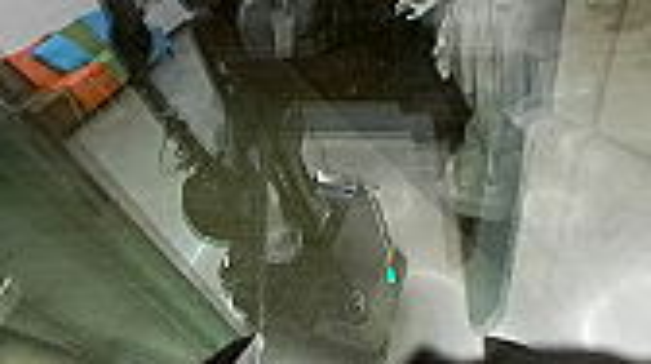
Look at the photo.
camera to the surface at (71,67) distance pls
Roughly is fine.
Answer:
24 cm
